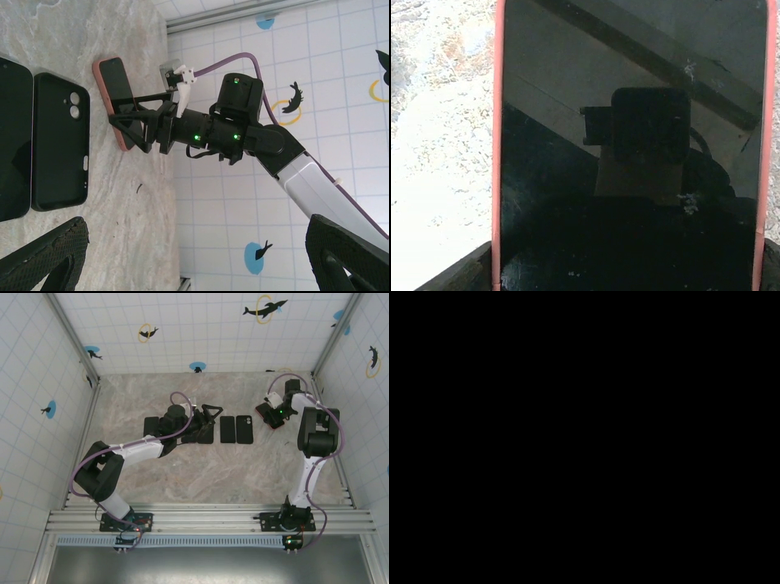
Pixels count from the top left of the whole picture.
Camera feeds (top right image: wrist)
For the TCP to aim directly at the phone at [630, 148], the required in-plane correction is 0.0 centimetres right and 3.4 centimetres up.
